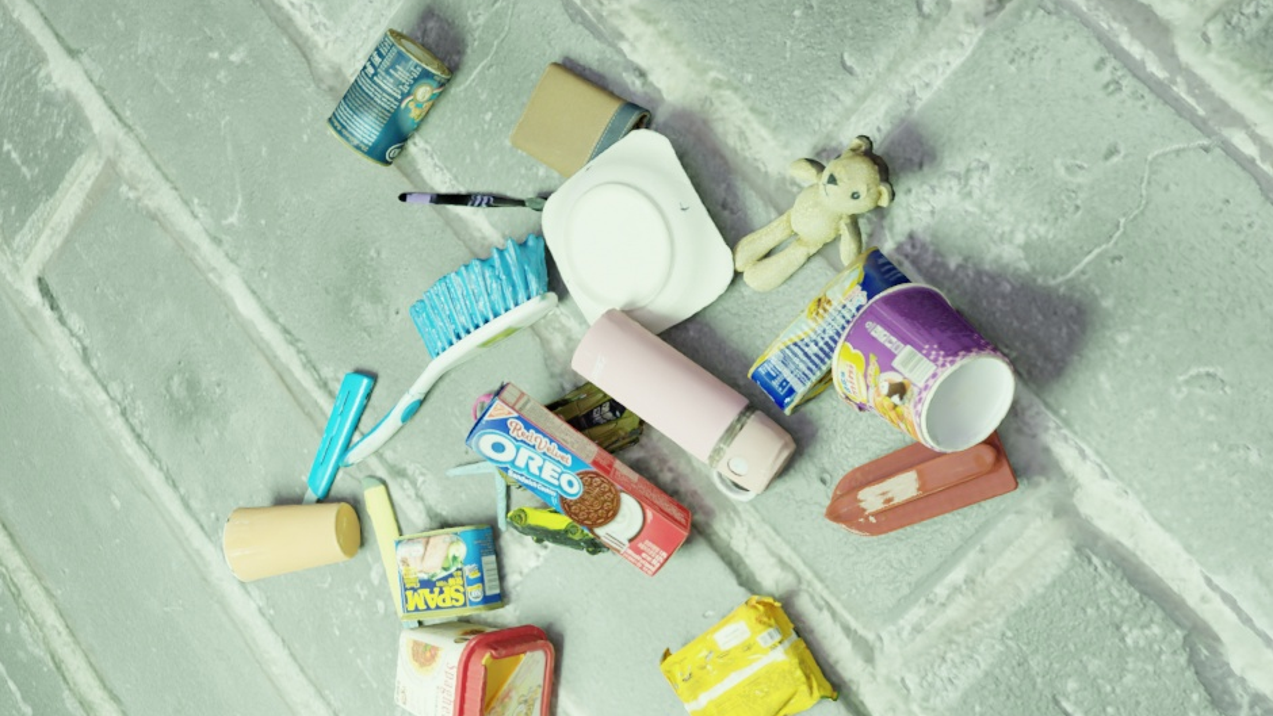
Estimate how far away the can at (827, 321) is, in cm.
100.5
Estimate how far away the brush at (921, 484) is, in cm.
97.9
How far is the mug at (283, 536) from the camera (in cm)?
127.9
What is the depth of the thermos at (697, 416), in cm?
106.7
